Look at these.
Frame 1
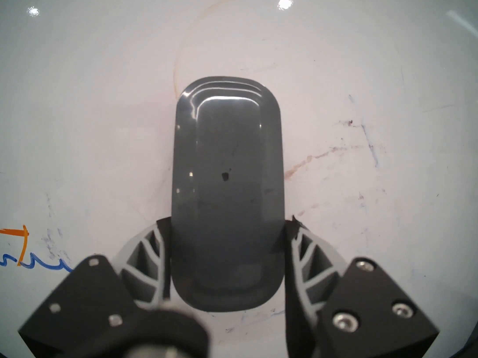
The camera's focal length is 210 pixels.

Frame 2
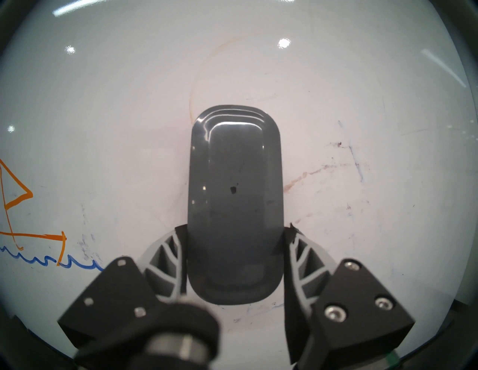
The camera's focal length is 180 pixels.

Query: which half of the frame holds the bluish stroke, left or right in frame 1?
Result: Left.
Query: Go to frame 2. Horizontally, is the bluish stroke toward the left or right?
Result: Left.
